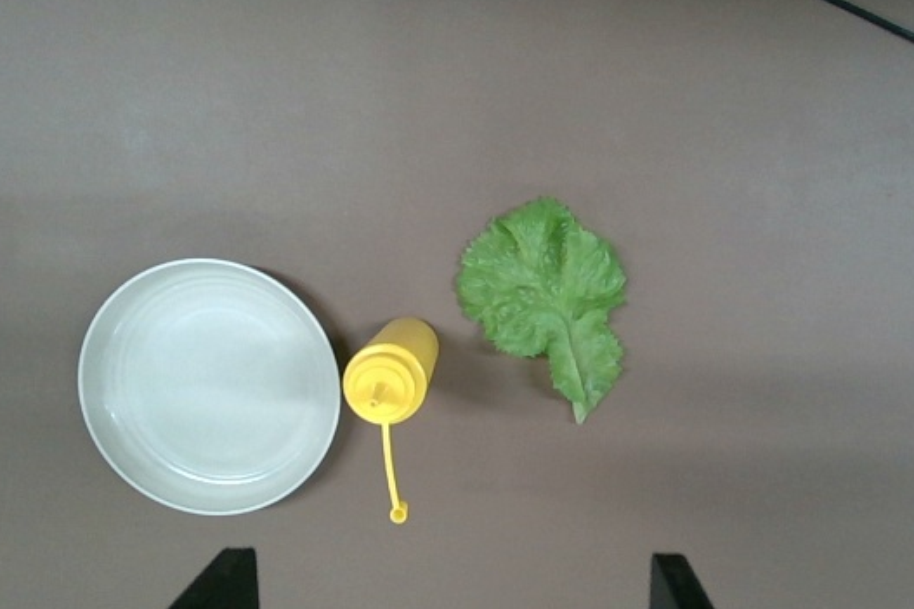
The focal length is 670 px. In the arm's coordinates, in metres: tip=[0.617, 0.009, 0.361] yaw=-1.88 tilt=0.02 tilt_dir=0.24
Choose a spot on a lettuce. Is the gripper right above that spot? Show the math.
Lettuce: pixel (543, 297)
Going straight down, the gripper lands at: (489, 352)
Error right in the image ≈ 0.042 m
Error up in the image ≈ 0.044 m
Image right, in the arm's axes = (cos(yaw), sin(yaw)) = (cos(-1.88), sin(-1.88)) = (-0.304, -0.953)
Image up, in the arm's axes = (-sin(yaw), cos(yaw)) = (0.953, -0.304)
Move = error right × image right + error up × image up = 0.042 × (-0.304, -0.953) + 0.044 × (0.953, -0.304) = (0.029, -0.053) m
Goal = tip + move = (0.617, 0.009) + (0.029, -0.053) = (0.646, -0.044) m
Length of the move = √(0.029² + (-0.053)²) = 0.060 m
Lined up (within 0.02 m)? 0.060 ≥ 0.02, so no
